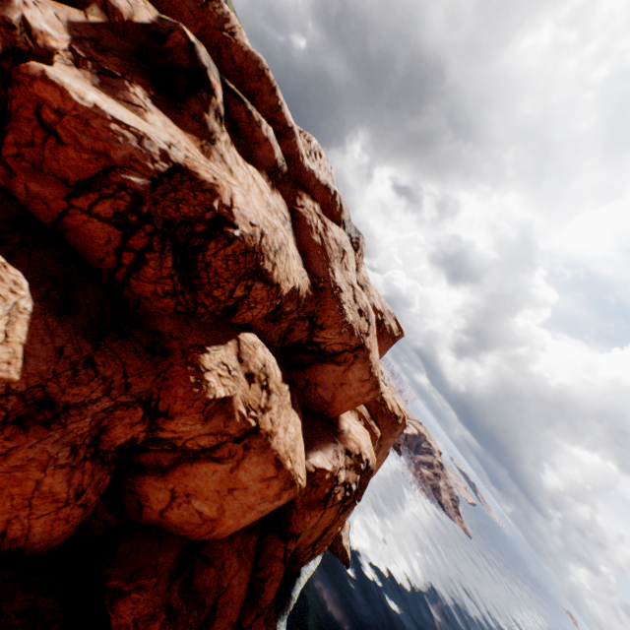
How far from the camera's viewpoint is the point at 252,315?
23.8 m

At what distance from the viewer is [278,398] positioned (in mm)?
24500

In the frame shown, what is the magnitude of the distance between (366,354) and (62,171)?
28949mm

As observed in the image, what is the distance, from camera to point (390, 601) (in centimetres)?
5081

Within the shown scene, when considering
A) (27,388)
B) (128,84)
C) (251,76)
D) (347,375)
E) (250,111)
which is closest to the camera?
(27,388)

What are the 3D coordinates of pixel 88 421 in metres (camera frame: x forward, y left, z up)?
(16.48, 11.87, -5.59)

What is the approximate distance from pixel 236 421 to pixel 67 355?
33.4 feet

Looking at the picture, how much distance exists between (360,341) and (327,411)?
31.4 feet

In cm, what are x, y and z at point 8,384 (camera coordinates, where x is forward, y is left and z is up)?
(1238, 1205, -273)

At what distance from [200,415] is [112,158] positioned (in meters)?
15.0

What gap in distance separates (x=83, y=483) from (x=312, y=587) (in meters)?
34.6

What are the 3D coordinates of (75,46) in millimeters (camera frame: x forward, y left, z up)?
(17984, 13685, 15315)

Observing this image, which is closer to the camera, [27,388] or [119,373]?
[27,388]

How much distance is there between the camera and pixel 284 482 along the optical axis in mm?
24312

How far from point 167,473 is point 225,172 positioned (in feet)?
70.6

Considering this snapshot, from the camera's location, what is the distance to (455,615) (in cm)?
6850

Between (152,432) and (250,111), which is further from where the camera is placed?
(250,111)

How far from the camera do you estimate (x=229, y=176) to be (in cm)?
2259

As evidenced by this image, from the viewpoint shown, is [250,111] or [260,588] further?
[260,588]

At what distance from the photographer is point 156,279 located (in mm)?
18047

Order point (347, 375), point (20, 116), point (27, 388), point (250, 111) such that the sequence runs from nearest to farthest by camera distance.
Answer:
point (27, 388) < point (20, 116) < point (250, 111) < point (347, 375)

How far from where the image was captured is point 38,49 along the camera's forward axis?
54.5ft

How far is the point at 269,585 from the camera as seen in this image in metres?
28.4
